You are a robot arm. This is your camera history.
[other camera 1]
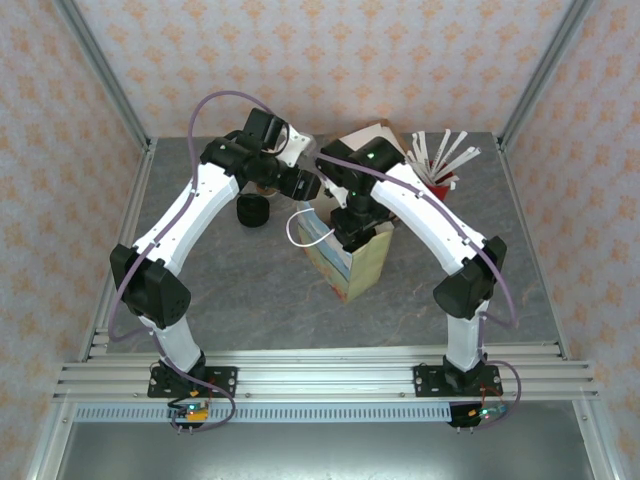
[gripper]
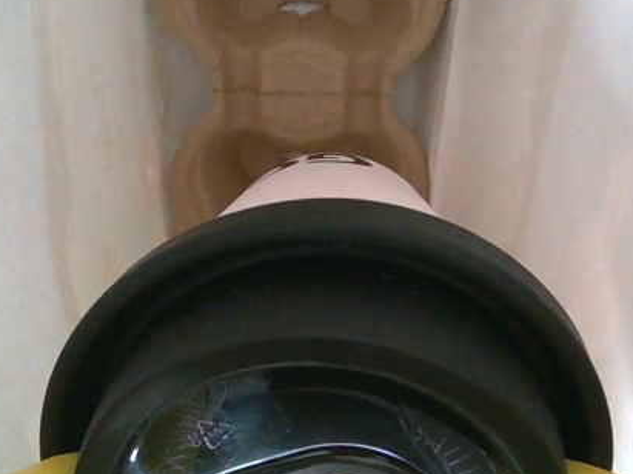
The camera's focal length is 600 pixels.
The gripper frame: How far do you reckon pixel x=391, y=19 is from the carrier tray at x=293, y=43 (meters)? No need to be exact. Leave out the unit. 0.04
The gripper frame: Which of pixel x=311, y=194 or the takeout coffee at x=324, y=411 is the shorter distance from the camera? takeout coffee at x=324, y=411
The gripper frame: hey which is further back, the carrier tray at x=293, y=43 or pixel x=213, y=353 carrier tray at x=293, y=43
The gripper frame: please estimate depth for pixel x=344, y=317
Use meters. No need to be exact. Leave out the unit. 0.07
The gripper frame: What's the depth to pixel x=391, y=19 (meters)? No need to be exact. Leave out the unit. 0.25
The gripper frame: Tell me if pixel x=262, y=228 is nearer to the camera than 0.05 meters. no
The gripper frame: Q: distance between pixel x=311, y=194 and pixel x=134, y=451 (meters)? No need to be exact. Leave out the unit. 0.06
